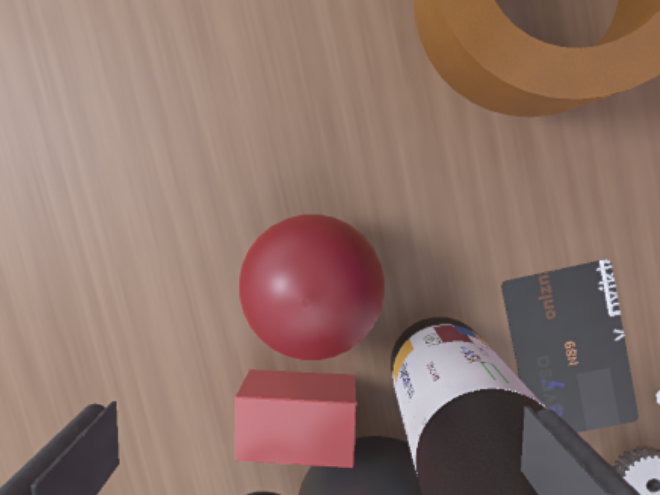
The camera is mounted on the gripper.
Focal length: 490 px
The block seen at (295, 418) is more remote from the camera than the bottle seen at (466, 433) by 0.081 m.
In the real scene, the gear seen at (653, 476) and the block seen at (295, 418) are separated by 0.182 m, point to point.
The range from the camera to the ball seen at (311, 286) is 0.190 m.
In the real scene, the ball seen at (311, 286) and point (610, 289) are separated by 0.159 m, point to point.
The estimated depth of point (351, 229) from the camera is 0.213 m.
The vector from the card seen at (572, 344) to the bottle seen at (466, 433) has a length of 0.137 m.
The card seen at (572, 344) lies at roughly 0.255 m from the camera.
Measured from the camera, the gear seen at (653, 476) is 0.252 m away.
